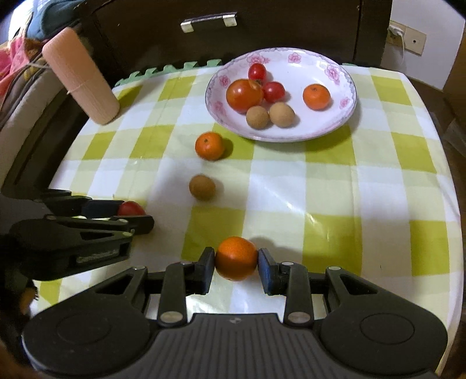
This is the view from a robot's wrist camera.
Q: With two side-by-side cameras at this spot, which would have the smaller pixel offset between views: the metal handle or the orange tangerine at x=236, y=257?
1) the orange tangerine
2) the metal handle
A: 2) the metal handle
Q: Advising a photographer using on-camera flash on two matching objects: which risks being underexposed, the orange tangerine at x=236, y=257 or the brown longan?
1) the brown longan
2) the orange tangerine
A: 1) the brown longan
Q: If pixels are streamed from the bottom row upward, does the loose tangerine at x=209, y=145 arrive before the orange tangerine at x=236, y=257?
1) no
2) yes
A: 1) no
